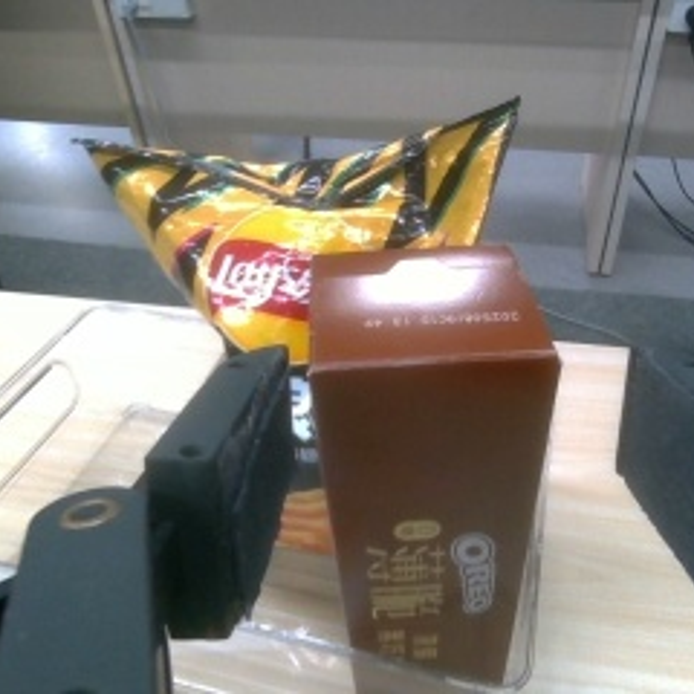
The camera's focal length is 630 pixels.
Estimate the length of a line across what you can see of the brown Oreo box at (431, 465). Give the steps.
True size ≈ 5.2 cm
Edge pixels: (322, 465), (542, 465)
Apparent size = 542 - 322 = 220 px
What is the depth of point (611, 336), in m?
1.47
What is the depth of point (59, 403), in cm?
40.2
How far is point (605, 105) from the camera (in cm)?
138.7
